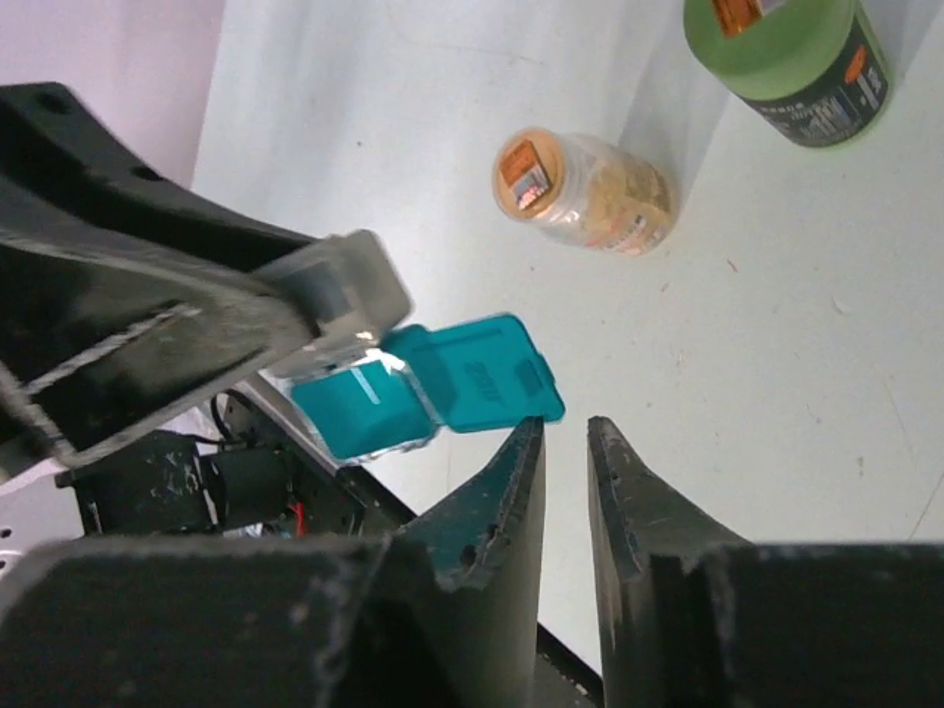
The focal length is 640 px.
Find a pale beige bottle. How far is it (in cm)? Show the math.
Location: (583, 191)
Edges: (567, 243), (601, 141)
Span in the image = √((601 - 567)² + (243 - 141)²) = 108 px
Actual span ≈ 4.7 cm
Distance = focal length × actual span / span in the image = 640 × 4.7 / 108 = 27.9 cm
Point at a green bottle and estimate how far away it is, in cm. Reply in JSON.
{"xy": [791, 52], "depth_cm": 19.2}
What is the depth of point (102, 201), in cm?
17.3
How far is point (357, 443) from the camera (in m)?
0.171
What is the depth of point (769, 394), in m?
0.305
